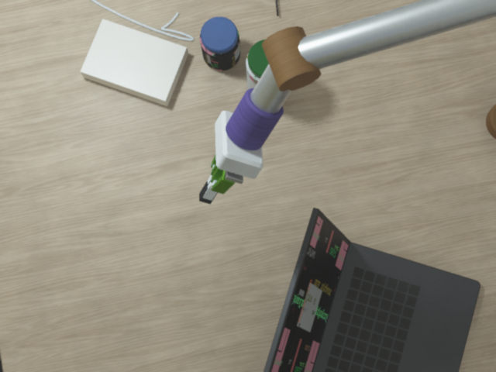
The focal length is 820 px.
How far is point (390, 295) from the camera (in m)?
1.343
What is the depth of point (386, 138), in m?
1.411
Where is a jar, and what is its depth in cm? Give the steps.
Position in the image: (220, 43)
Edge pixels: (201, 43), (239, 43)
Apparent span = 239 − 201 = 38 px
Real span ≈ 6.6 cm
Depth = focal length × real span ÷ apparent span = 820 × 6.6 ÷ 38 = 142.4 cm
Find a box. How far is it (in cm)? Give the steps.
Position in the image: (134, 62)
Edge pixels: (91, 47), (178, 77)
Apparent span = √((178 − 91)² + (77 − 47)²) = 92 px
Real span ≈ 16.2 cm
Depth = focal length × real span ÷ apparent span = 820 × 16.2 ÷ 92 = 144.4 cm
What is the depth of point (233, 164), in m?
1.027
